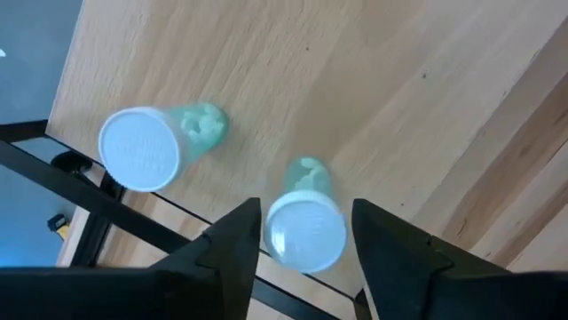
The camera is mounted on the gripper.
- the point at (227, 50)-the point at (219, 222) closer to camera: The point at (219, 222).
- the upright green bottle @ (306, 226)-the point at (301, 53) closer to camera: The upright green bottle @ (306, 226).
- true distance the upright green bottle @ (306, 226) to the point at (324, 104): 7 cm.
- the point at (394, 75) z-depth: 13 cm.
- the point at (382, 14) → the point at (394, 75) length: 3 cm.
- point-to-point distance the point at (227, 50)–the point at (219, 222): 9 cm.
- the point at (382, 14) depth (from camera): 12 cm.
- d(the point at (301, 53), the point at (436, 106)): 7 cm.
